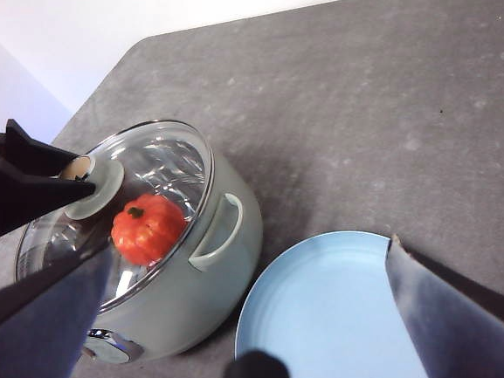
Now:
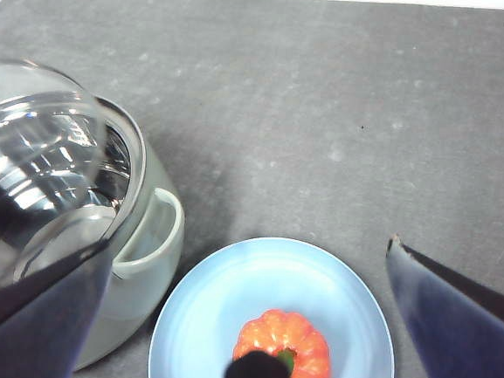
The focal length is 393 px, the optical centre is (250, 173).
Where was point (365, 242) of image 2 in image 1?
[444, 230]
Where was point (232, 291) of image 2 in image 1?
[309, 283]
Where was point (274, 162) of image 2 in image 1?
[348, 159]
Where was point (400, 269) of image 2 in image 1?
on the gripper
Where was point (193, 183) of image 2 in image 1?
[274, 188]
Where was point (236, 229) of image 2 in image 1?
[312, 226]
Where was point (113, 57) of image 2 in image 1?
[207, 86]
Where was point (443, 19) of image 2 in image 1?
out of view
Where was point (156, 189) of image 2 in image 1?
[225, 193]
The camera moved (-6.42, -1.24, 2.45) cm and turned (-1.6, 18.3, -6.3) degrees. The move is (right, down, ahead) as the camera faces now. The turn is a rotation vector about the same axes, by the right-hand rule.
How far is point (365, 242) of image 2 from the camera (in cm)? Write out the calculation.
In image 1: (444, 230)
Lens distortion: small
Corrected for the turn = (444, 230) rotated by (1.6, -18.3, 6.3) degrees = (299, 226)
Parallax in x = 299 - 365 = -66 px
Pixels from centre = 299 - 250 = 49 px
Depth = (focal length * move right - pixels from centre * move ahead) / parallax = (393 * (-6.42) - 49 * 2.45) / (-66) = (-2523.06 - 120.05) / (-66) = -2643.11 / (-66) = 40.0 cm
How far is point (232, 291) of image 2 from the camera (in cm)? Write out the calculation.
In image 1: (309, 283)
Lens distortion: small
Corrected for the turn = (309, 283) rotated by (1.6, -18.3, 6.3) degrees = (171, 271)
Parallax in x = 171 - 232 = -61 px
Pixels from centre = 171 - 250 = -79 px
Depth = (focal length * move right - pixels from centre * move ahead) / parallax = (393 * (-6.42) - (-79) * 2.45) / (-61) = (-2523.06 - (-193.55)) / (-61) = -2329.51 / (-61) = 38.2 cm
